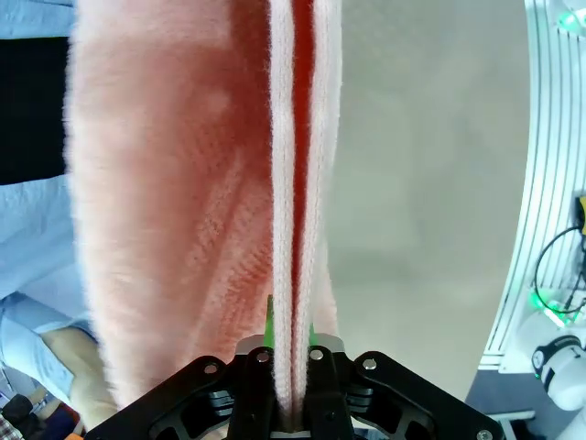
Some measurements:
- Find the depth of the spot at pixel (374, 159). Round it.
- Close to 48 centimetres.
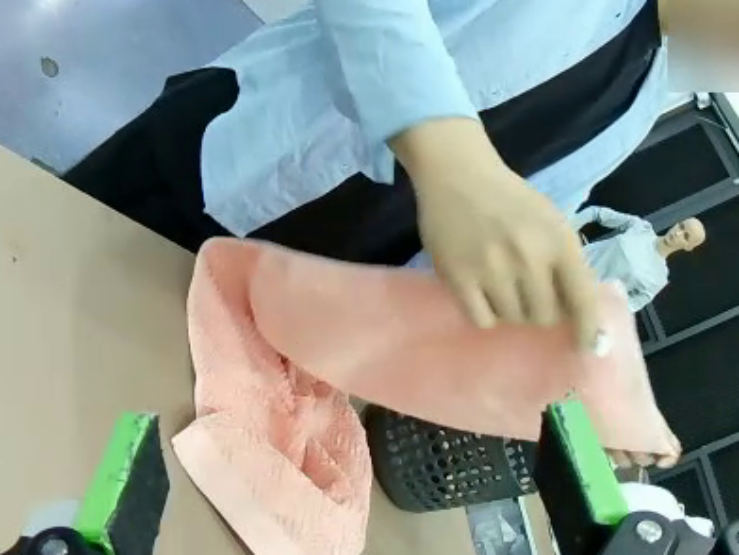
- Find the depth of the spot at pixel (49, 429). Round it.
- Close to 49 centimetres.
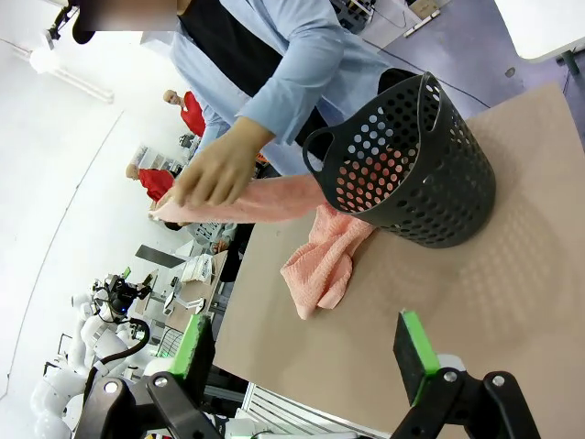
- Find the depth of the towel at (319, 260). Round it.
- Close to 78 centimetres.
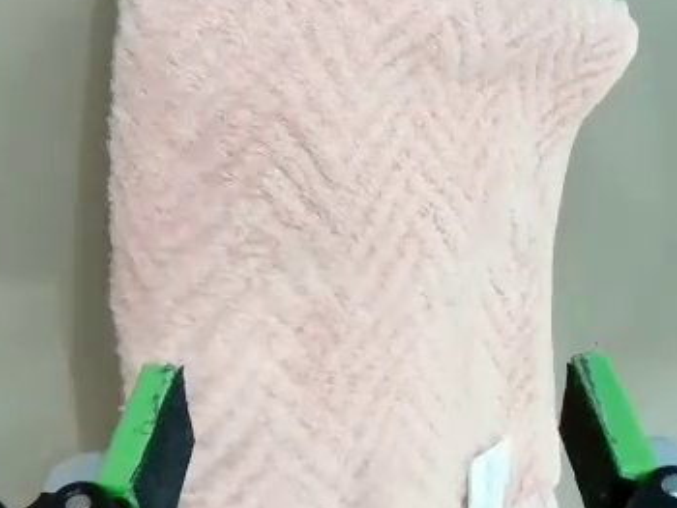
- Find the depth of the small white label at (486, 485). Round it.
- Close to 25 centimetres.
